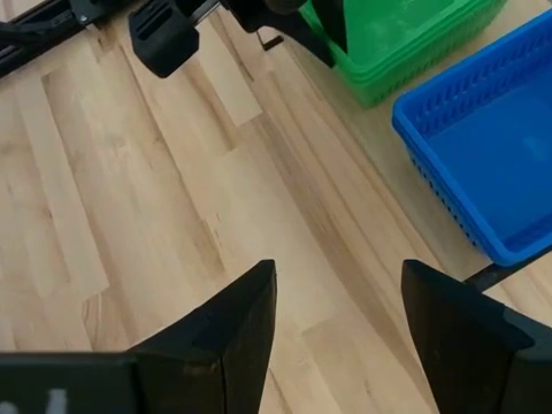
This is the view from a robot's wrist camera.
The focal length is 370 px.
Input: Say the depth of the bare tabletop seen at (116, 197). Tell me briefly.
Output: I'd say 518 mm.
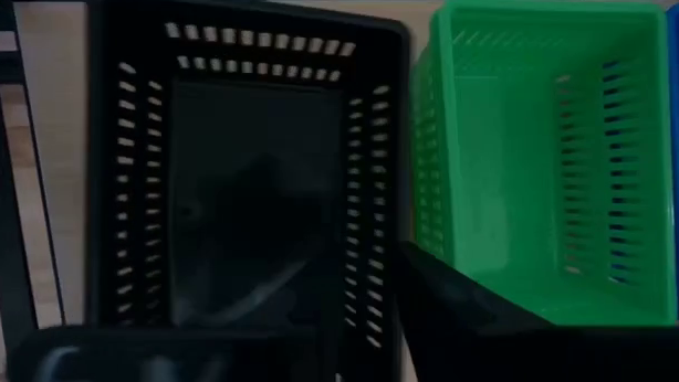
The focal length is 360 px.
Input: Say the depth of the black basket seen at (251, 192). Tell me briefly.
Output: I'd say 258 mm.
